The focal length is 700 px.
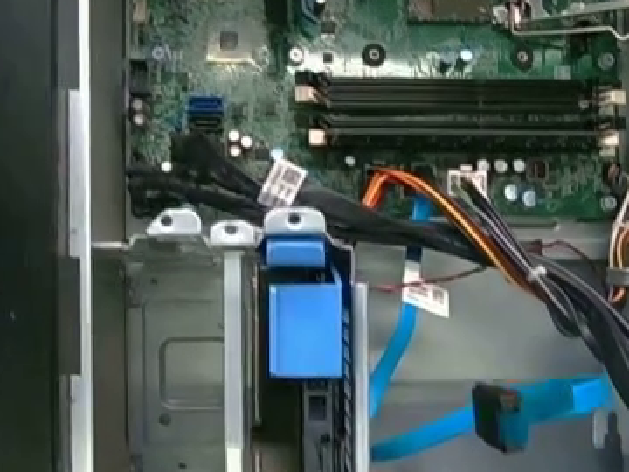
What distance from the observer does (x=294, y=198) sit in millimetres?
276

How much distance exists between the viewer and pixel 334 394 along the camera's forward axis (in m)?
0.205

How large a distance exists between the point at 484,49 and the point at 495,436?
24.0cm

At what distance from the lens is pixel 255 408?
203 mm

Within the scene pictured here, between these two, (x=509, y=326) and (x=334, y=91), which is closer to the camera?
(x=334, y=91)

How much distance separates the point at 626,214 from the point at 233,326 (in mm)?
227

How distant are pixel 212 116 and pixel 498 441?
225 mm

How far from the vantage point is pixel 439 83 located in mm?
345

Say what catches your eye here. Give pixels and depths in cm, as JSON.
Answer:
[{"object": "disk", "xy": [327, 441], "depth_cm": 20.5}]

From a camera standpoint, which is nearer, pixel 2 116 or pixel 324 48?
pixel 2 116

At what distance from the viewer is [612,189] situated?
0.347 m

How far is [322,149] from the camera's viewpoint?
1.135ft

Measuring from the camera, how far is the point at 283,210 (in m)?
0.200

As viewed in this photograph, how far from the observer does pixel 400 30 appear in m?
0.352

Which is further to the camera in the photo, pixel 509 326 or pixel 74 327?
pixel 509 326

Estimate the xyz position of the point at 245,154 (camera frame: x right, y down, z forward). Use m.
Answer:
(-0.034, -0.039, 0.343)

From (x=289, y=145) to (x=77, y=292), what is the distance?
6.99 inches

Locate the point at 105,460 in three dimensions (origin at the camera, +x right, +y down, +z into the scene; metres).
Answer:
(-0.088, 0.094, 0.286)
